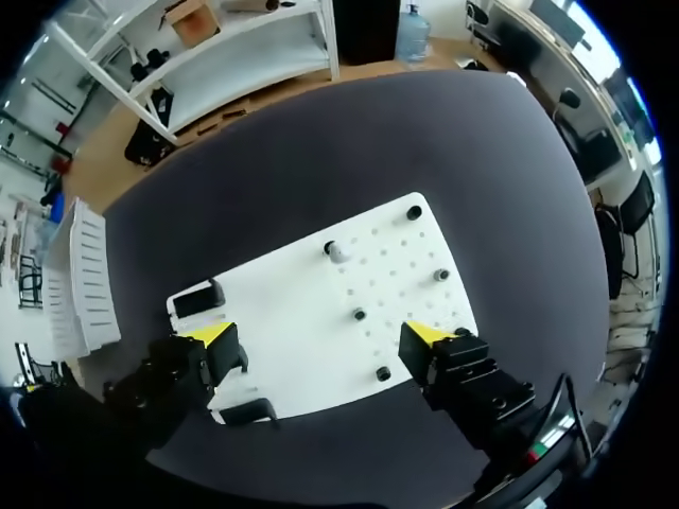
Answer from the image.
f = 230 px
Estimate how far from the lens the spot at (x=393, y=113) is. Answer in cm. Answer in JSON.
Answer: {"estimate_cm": 22.2}
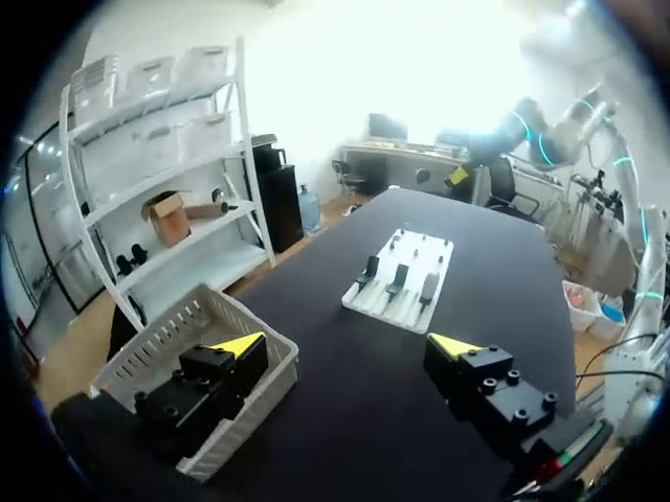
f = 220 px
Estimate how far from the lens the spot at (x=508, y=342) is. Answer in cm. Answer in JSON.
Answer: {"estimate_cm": 27.1}
